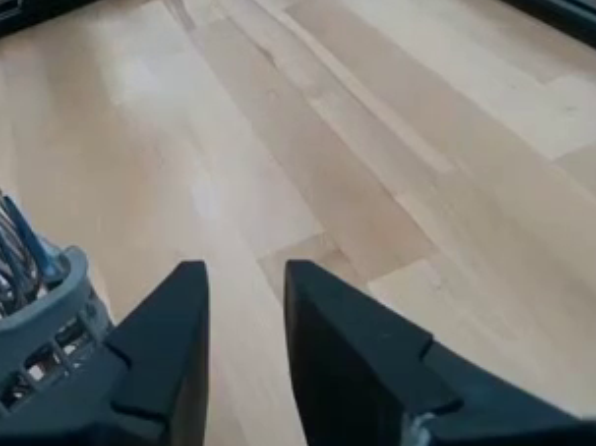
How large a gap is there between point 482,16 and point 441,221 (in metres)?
0.24

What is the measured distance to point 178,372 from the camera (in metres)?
0.07

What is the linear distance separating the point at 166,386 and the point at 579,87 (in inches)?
17.98

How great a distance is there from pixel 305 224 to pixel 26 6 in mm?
503

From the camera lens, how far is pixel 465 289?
1.172ft

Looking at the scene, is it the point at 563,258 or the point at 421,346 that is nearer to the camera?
the point at 421,346

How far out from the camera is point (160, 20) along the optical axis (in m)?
0.65

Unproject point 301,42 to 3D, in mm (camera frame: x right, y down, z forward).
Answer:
(2, -160, 566)

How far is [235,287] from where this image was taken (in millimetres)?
379

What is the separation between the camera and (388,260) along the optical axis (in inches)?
14.89

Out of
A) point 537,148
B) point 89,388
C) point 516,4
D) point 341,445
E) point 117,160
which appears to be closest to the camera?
point 89,388

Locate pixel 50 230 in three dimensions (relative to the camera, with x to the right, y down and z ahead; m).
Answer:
(-0.178, 0.006, 0.440)

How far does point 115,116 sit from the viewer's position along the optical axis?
0.53 metres

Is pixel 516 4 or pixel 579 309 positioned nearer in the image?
pixel 579 309

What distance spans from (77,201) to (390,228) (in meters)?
0.23

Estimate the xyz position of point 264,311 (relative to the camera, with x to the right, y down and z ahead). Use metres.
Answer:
(-0.020, 0.049, 0.364)

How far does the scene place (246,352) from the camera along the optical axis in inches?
13.66

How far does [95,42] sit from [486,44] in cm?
38.0

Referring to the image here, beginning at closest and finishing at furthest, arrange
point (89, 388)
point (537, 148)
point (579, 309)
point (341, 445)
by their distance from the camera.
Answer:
point (89, 388) < point (341, 445) < point (579, 309) < point (537, 148)

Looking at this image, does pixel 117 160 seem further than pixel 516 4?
No

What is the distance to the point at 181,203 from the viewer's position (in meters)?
0.44

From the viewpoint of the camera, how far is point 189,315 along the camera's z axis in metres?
0.08

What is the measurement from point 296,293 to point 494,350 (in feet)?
0.82
